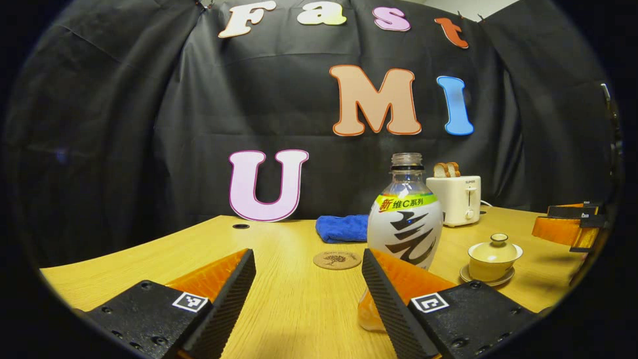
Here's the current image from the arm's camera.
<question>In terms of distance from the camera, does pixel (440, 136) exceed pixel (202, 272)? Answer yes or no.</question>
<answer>Yes.</answer>
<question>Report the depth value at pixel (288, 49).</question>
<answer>68.5 cm.</answer>
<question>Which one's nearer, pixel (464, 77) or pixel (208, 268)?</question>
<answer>Pixel (208, 268).</answer>
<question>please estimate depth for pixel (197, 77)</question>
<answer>70.0 cm.</answer>
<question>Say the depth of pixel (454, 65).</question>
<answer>68.5 cm.</answer>
